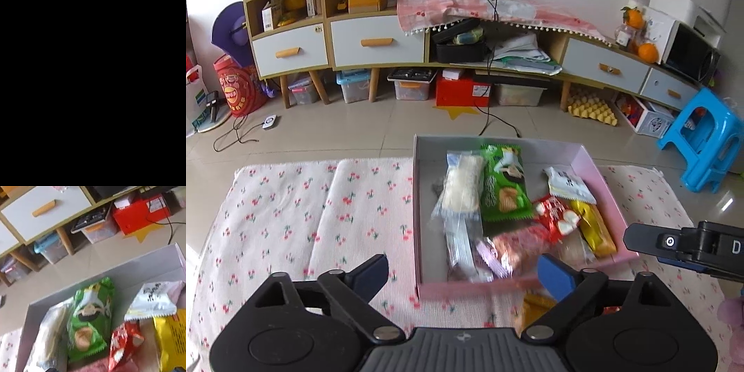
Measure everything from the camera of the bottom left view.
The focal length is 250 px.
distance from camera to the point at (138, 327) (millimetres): 274
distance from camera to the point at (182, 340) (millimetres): 234
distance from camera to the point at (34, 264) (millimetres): 1314
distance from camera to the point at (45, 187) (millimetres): 974
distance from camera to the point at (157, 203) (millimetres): 996
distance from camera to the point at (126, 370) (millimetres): 253
